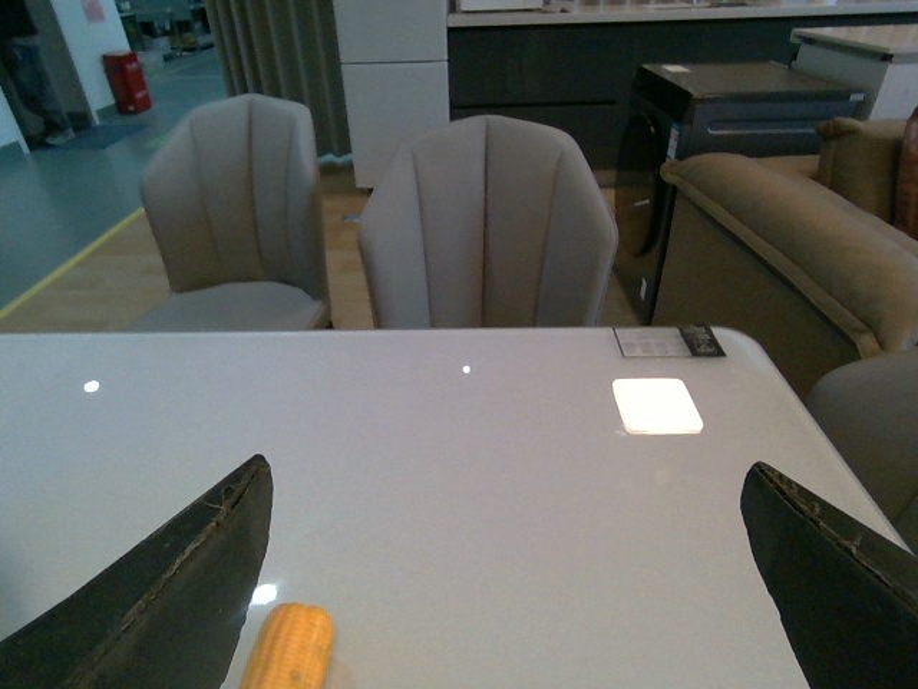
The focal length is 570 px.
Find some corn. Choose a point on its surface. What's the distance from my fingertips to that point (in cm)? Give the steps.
Where the fingertips would meet: at (504, 479), depth ≈ 10.0 cm
Corn: at (289, 659), depth ≈ 37.4 cm
Ahead = object depth - fingertip depth = 37.4 - 10.0 = 27.4 cm
Right of the fingertips ≈ -12.0 cm
Down from the fingertips ≈ 18.1 cm
Total distance = √(ahead² + right² + down²) = √(27.4² + (-12.0)² + 18.1²) = 35.0 cm
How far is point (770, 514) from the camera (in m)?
0.092
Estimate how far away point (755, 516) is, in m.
0.096
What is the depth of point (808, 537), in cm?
8.3
